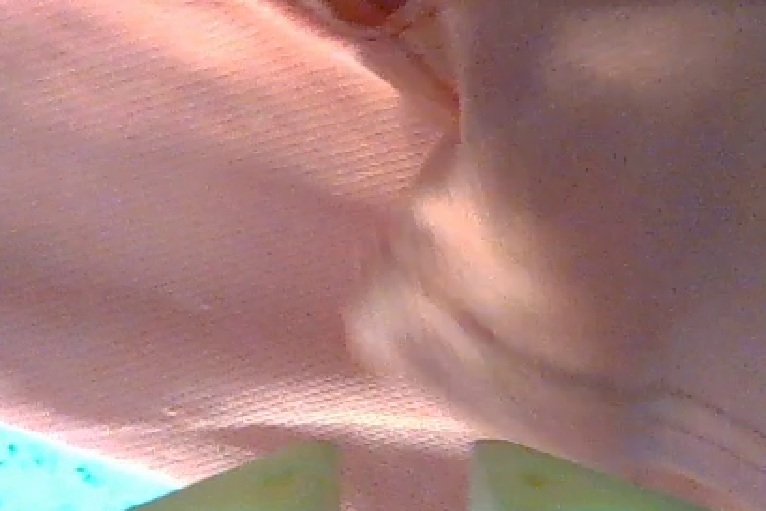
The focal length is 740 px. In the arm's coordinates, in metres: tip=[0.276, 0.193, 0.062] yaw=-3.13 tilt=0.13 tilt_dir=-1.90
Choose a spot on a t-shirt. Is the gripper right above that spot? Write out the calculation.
T-shirt: pixel (167, 163)
Spot straight below the gripper: (392, 309)
Offset right in the image ≈ -0.040 m
Offset up in the image ≈ 0.028 m
Image right, in the arm's axes = (cos(yaw), sin(yaw)) = (cos(-3.13), sin(-3.13)) = (-1.000, -0.012)
Image up, in the arm's axes = (-sin(yaw), cos(yaw)) = (0.012, -1.000)
Move = offset right · image right + offset up · image up = -0.040 · (-1.000, -0.012) + 0.028 · (0.012, -1.000) = (0.040, -0.028) m
New position = tip + move = (0.276, 0.193) + (0.040, -0.028) = (0.316, 0.165) m
Distance to move = √(0.040² + (-0.028)²) = 0.049 m
Lined up (within 0.02 m)? 0.049 ≥ 0.02, so no
